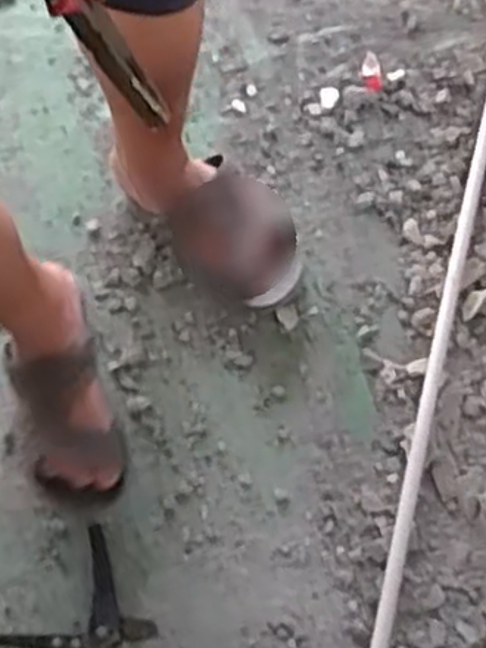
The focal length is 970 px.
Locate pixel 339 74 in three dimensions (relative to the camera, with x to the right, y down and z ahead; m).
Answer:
(0.119, -0.308, 1.193)

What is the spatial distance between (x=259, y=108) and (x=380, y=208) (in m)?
0.20

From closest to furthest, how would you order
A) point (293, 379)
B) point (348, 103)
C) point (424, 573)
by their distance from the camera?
point (424, 573) < point (293, 379) < point (348, 103)

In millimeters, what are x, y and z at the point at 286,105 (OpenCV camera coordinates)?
(53, -266, 1181)

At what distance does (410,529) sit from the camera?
38.05 inches

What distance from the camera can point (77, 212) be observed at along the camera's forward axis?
1.15 metres

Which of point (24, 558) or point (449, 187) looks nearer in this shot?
point (24, 558)

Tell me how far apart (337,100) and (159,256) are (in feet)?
0.95

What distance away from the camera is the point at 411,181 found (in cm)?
112.2

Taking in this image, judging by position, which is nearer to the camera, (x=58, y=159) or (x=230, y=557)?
(x=230, y=557)

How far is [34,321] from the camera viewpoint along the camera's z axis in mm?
925

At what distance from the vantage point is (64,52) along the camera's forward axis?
1230mm

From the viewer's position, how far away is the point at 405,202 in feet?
3.66

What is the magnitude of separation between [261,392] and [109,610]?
0.27m

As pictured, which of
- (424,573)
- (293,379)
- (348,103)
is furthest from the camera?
(348,103)

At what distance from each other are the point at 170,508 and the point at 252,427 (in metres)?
0.12

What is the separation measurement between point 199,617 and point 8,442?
274 millimetres

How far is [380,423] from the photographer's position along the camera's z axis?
1017mm

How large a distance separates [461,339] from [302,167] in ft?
0.92

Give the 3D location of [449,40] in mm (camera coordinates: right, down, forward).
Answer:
(261, -357, 1207)

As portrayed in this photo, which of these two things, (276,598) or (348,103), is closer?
(276,598)

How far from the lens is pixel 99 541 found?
999mm

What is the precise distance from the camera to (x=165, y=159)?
1017mm
